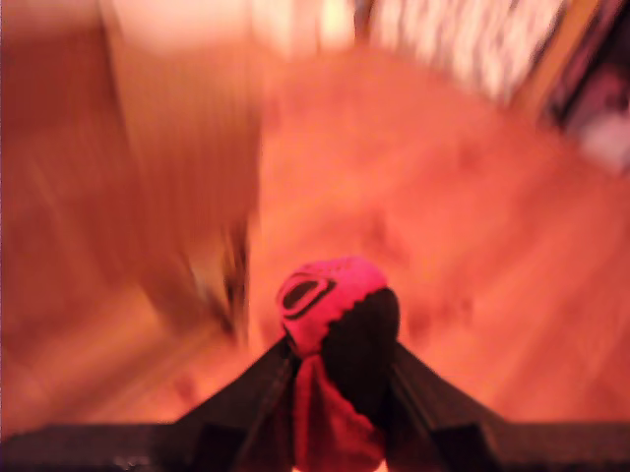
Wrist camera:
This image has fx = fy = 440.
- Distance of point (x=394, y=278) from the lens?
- 37.0 centimetres
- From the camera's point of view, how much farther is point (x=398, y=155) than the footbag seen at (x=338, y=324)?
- 41.1 centimetres
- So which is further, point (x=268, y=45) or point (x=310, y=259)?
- point (x=268, y=45)
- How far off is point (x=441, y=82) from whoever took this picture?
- 66.1 centimetres
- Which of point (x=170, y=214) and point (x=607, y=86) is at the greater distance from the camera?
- point (x=607, y=86)
